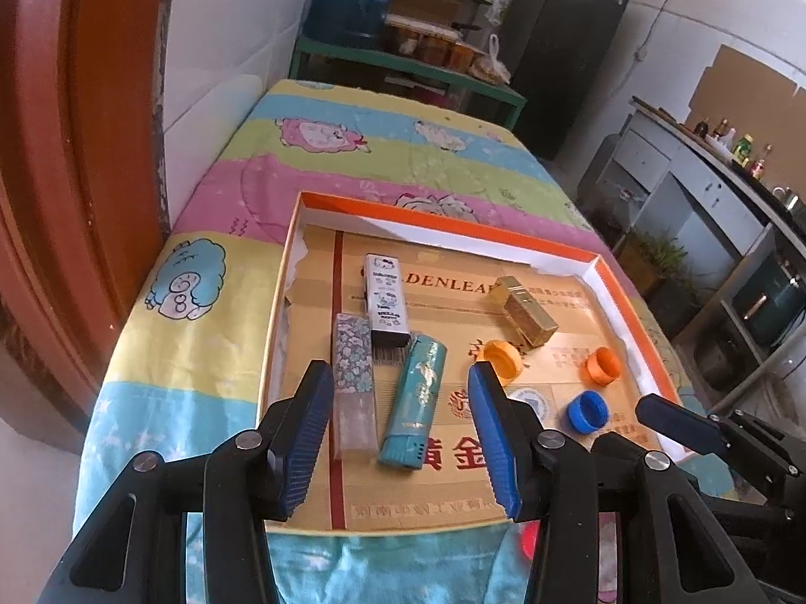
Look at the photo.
Find the distance between the floral lighter located at (353,379) and the camera. Report lengths in centimeters. Format: JSON Answer: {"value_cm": 17.7}
Between the teal lighter located at (413,402) and the white cartoon lighter located at (386,299), which is nearer the lens? Format: JSON Answer: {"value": "teal lighter"}
How wide do my fingers need to spread to hold the teal lighter located at (413,402)? Report lengths in centimeters. Format: JSON Answer: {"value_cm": 2.3}
The orange-rimmed tray is how far from the camera? Report lengths in centimeters. Format: JSON Answer: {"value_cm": 29.8}
